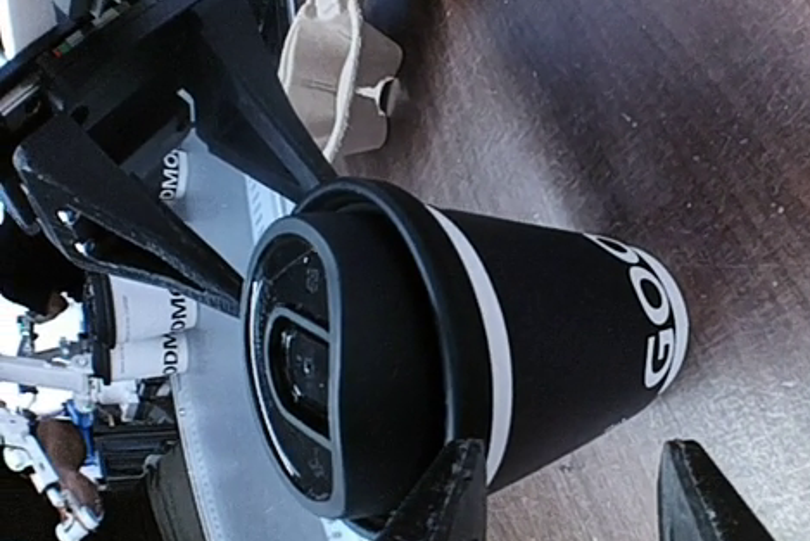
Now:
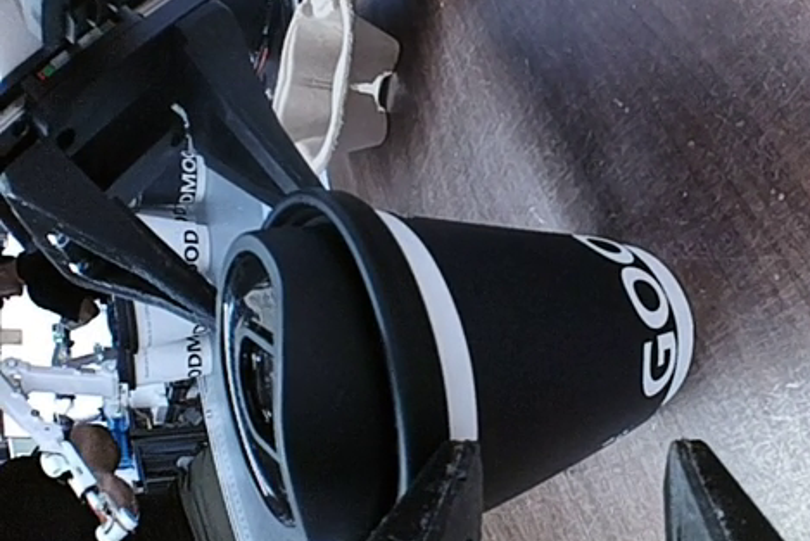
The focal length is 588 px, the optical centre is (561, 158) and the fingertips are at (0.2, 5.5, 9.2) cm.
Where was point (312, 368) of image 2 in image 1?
[367, 345]
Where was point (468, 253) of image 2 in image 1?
[499, 245]
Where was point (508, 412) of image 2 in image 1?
[530, 397]
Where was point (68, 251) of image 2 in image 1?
[77, 229]
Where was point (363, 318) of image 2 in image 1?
[414, 300]
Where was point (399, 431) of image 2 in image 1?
[449, 408]
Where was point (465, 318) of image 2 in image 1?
[504, 306]
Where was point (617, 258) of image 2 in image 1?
[625, 257]
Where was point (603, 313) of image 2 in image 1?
[613, 308]
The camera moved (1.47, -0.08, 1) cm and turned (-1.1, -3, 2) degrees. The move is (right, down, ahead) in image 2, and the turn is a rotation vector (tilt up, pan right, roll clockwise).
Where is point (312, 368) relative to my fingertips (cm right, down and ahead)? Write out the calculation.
Match in image 1: (367, 345)
Lens distortion: too large to triangulate
Depth by eye: about 9.1 cm
Right of the camera: about -4.3 cm
Down from the camera: about 3.6 cm
Offset = (right, down, depth) - fingertips = (-4.3, 3.6, 9.1) - (0.2, 5.5, 9.2) = (-4.5, -1.9, -0.1) cm
Would the fingertips close on that exact spot? maybe
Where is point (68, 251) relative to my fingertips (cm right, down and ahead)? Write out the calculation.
Match in image 1: (77, 229)
Lens distortion: too large to triangulate
Depth by eye: about 13.2 cm
Right of the camera: about -14.9 cm
Down from the camera: about 2.8 cm
Offset = (right, down, depth) - fingertips = (-14.9, 2.8, 13.2) - (0.2, 5.5, 9.2) = (-15.1, -2.7, 4.0) cm
Would the fingertips close on that exact spot? no
